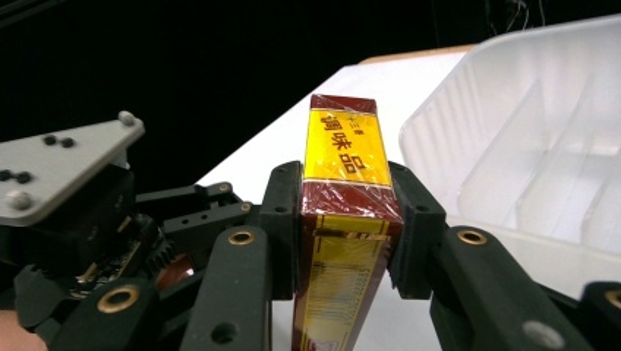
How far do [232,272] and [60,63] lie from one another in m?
1.05

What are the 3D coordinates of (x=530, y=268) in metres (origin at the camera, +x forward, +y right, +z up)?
(0.161, 0.113, -0.047)

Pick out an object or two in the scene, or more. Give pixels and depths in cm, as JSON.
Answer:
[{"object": "yellow box", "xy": [344, 182], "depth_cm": 8.8}]

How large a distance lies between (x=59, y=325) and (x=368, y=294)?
0.12m

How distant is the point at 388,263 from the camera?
0.09 m

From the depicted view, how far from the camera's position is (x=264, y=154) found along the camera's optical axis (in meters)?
0.47

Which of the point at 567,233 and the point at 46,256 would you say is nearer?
the point at 46,256

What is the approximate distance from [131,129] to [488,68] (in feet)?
0.77

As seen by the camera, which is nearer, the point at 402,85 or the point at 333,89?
the point at 402,85

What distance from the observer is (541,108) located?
0.22 m

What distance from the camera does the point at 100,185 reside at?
0.14 metres

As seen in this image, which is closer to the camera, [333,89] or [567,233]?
[567,233]

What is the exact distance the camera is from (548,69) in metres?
0.21

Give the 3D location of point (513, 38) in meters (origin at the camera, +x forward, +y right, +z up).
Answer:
(0.219, 0.142, 0.096)

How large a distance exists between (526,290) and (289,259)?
49 millimetres

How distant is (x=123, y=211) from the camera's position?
0.15 meters

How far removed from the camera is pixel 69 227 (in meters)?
0.12

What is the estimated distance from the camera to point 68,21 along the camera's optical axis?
2.694 feet
